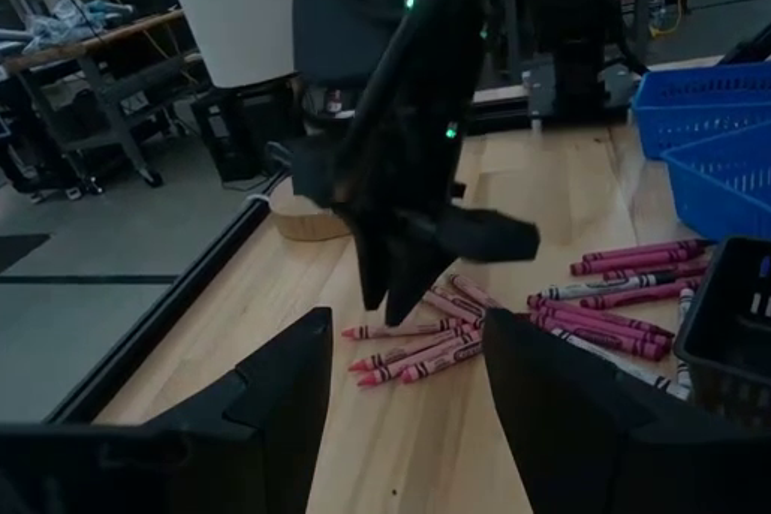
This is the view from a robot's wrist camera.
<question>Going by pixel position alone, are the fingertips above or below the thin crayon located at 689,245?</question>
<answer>In the camera image, the fingertips are below the thin crayon located at 689,245.</answer>
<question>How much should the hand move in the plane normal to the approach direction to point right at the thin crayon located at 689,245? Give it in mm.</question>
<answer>The in-plane displacement from the gripper axis to the thin crayon located at 689,245 amounts to 224 millimeters to the right and 62 millimeters down.</answer>
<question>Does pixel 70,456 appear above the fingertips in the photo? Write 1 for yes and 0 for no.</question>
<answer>0.</answer>
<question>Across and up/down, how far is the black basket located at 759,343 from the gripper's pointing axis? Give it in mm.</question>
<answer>It's 216 millimeters to the right and 91 millimeters down.</answer>
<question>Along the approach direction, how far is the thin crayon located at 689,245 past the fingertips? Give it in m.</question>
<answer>0.24 meters from the fingertips.</answer>
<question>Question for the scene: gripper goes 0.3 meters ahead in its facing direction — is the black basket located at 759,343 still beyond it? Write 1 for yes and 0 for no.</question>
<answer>0</answer>
